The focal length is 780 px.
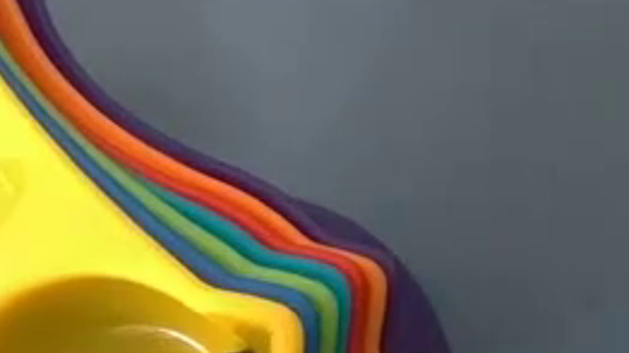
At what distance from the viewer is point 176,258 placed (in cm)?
9.6

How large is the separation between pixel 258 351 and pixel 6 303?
0.04 meters

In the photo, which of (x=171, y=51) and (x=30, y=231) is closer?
(x=30, y=231)

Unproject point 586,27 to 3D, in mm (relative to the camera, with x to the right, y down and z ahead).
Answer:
(61, -33, 183)

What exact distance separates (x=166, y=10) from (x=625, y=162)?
0.413ft

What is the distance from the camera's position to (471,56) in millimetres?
191

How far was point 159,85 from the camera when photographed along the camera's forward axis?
0.22 meters

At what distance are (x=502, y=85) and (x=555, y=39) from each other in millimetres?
15

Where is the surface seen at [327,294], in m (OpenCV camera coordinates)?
(0.002, 0.015, 0.098)

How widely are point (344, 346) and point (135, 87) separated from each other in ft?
0.47

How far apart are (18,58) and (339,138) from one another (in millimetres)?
96

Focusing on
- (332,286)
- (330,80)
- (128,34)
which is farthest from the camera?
(128,34)

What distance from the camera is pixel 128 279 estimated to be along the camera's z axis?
96 millimetres

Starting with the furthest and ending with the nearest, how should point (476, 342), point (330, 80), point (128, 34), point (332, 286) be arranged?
1. point (128, 34)
2. point (330, 80)
3. point (476, 342)
4. point (332, 286)

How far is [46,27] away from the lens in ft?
0.41

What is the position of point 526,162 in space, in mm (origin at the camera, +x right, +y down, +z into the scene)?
(48, -3, 183)

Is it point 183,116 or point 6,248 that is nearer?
point 6,248

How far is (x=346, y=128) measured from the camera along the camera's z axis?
19.8 centimetres

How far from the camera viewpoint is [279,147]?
0.20m

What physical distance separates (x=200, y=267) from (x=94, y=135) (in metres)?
0.03

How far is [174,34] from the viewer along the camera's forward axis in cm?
21.9

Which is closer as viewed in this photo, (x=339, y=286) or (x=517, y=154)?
(x=339, y=286)

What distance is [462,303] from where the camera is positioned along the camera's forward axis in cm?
18.2
